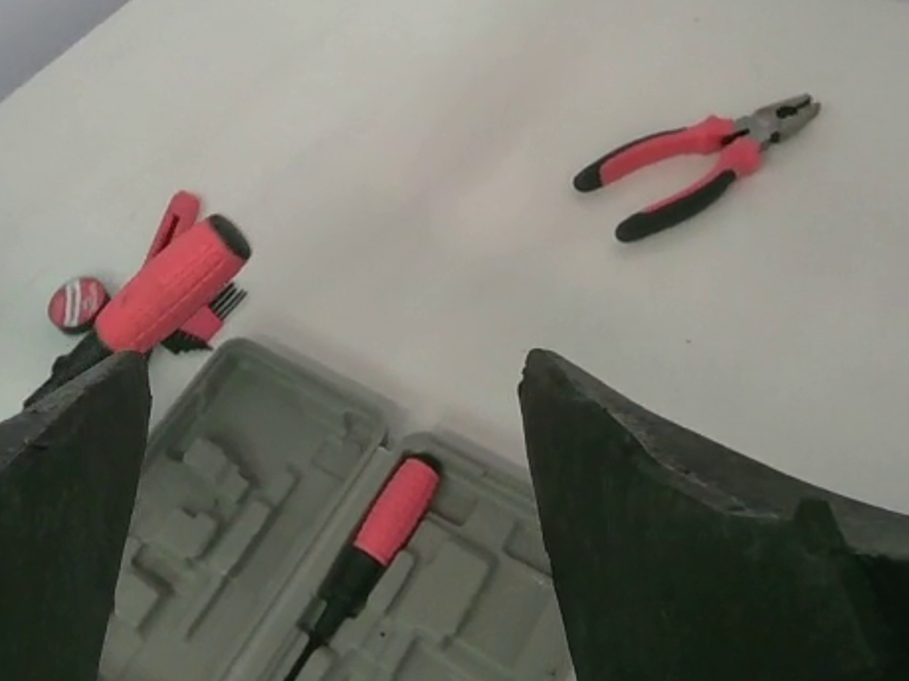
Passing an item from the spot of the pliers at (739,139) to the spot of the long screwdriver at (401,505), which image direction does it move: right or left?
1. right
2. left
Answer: 2.
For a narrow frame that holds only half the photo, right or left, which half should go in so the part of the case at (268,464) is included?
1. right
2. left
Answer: 2.
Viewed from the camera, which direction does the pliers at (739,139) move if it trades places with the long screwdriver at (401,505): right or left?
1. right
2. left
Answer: 2.
